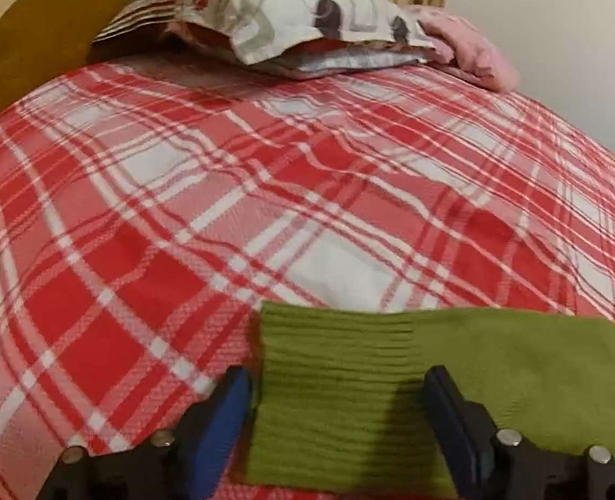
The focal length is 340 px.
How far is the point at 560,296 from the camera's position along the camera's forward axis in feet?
0.553

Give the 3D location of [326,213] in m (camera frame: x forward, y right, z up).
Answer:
(0.186, 0.011, 0.020)

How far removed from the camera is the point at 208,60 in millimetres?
436

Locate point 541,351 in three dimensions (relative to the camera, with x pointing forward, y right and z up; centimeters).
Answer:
(12.6, 11.3, -4.7)

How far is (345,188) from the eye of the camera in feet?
0.674

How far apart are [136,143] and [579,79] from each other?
1.908 meters

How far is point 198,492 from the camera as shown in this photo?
59 mm

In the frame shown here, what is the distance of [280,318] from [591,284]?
24.0 centimetres

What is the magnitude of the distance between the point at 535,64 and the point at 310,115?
1.650 m

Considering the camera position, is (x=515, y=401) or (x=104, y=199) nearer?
(x=515, y=401)

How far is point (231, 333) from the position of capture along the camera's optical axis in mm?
127

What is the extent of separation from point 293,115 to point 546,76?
1.691 meters

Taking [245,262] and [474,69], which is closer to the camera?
[245,262]

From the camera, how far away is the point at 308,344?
0.388ft

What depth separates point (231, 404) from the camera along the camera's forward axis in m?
0.089

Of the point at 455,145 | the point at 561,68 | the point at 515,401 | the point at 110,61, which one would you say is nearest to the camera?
the point at 515,401

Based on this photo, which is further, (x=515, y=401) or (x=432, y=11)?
(x=432, y=11)

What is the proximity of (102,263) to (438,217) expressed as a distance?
0.195m

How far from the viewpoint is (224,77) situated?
369mm

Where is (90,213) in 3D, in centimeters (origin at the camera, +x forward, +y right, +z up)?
(16.8, -13.0, 2.5)

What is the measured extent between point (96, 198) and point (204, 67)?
1.031 ft

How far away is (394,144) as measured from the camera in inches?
11.42

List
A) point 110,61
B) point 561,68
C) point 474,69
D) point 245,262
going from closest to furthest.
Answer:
point 245,262, point 110,61, point 474,69, point 561,68
